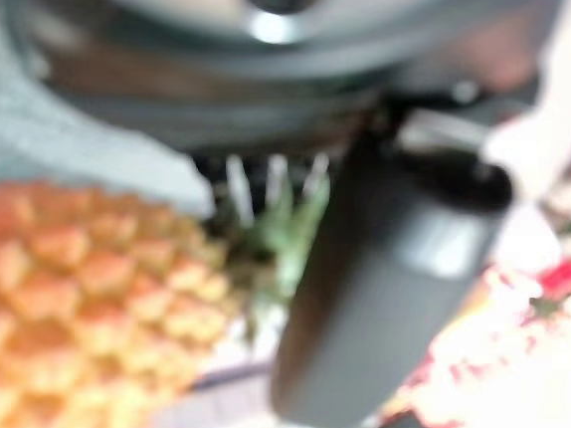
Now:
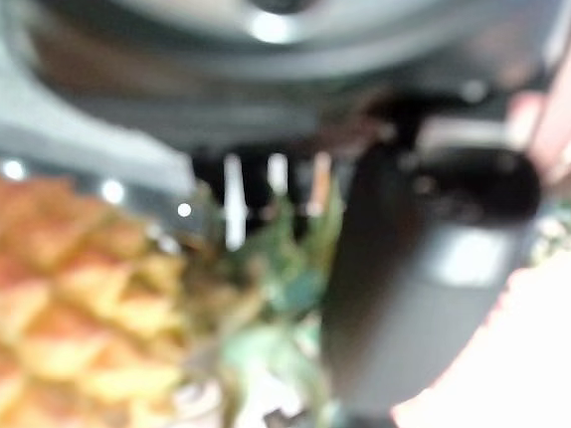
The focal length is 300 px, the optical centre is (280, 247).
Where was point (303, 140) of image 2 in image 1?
on the gripper
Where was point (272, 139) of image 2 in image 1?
on the gripper
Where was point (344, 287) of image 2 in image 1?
on the gripper
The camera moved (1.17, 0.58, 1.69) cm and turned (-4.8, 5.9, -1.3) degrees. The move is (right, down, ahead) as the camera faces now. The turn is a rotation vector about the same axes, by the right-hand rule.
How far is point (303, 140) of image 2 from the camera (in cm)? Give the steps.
Match in image 1: it moves with the camera, so can't triangulate
Depth by eye ~ 6.6 cm
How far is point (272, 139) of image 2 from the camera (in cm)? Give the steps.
Match in image 1: it moves with the camera, so can't triangulate
Depth by eye ~ 6.6 cm
